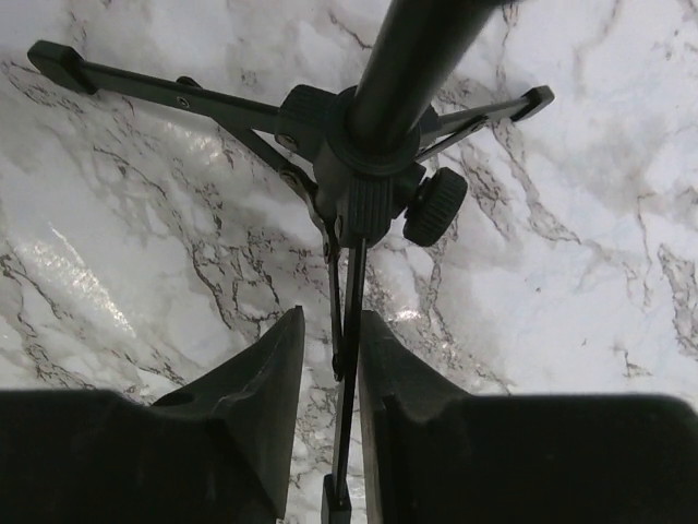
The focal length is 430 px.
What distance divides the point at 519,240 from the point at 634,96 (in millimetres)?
91

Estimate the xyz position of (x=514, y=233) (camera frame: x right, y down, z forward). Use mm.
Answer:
(79, -17, 207)

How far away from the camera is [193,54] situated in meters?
0.163

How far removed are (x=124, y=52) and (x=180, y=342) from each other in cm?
11.5

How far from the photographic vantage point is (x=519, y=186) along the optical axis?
0.203 m

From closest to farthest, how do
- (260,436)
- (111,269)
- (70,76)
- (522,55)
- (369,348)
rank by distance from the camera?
(260,436), (369,348), (70,76), (111,269), (522,55)

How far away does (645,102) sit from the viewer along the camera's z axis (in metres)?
0.209

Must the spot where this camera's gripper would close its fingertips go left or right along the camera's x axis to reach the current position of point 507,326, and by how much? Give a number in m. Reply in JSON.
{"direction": "right", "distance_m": 0.085}

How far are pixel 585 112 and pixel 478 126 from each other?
6.2 centimetres

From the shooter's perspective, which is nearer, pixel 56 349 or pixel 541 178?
pixel 56 349

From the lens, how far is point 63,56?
141mm

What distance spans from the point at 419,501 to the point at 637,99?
0.235 m

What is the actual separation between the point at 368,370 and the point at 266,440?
2.8cm

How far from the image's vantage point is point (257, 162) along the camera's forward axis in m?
0.175

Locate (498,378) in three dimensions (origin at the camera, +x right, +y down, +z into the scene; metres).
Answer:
(0.076, 0.057, 0.220)

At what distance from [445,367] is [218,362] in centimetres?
10.8

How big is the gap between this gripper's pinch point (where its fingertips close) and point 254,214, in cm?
6.1

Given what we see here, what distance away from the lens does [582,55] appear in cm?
19.8

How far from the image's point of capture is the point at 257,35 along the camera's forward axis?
0.167 metres

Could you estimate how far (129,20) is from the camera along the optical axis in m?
0.156

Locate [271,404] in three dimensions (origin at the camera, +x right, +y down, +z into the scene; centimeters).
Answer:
(-1.5, 2.6, 8.0)

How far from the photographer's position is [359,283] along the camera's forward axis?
12.3 centimetres

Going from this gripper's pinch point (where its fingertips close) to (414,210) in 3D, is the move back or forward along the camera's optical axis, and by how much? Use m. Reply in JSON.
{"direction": "back", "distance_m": 0.024}

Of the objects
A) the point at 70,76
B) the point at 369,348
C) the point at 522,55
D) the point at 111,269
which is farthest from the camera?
the point at 522,55

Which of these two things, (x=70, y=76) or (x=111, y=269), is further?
(x=111, y=269)

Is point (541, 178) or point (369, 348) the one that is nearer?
point (369, 348)

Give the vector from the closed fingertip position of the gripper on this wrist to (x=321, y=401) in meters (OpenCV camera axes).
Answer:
(-0.008, 0.044, 0.051)
